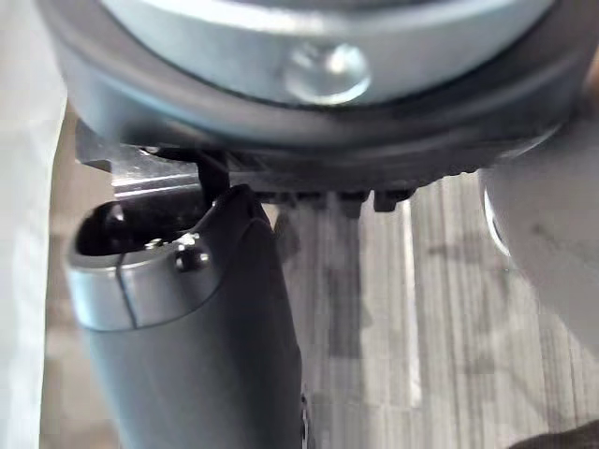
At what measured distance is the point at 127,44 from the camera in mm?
45

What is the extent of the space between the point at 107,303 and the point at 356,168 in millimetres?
54

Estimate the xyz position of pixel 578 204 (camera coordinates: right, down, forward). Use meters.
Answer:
(0.103, -0.009, 0.105)

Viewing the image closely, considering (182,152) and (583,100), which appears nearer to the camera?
(182,152)

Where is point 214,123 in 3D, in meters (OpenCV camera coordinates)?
(-0.016, -0.018, 0.050)

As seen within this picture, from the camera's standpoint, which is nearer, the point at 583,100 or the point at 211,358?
the point at 211,358

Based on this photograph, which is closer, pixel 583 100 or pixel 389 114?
pixel 389 114

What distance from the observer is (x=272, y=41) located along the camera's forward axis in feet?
0.135

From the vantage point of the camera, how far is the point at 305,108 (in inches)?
1.95

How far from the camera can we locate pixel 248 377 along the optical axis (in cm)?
6.1

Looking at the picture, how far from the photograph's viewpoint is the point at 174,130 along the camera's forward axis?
5.3 cm

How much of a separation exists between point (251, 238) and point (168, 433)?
0.042 metres

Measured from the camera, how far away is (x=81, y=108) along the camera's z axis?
5.5cm

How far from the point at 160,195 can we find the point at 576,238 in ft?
0.493

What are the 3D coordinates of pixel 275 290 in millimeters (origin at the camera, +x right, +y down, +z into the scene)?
(-8, 16, 72)

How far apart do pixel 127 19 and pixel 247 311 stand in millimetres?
55

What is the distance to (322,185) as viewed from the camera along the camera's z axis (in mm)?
80

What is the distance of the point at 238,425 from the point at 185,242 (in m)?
0.042

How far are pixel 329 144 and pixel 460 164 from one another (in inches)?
1.39

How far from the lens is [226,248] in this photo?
55 millimetres

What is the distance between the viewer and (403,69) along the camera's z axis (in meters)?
0.046
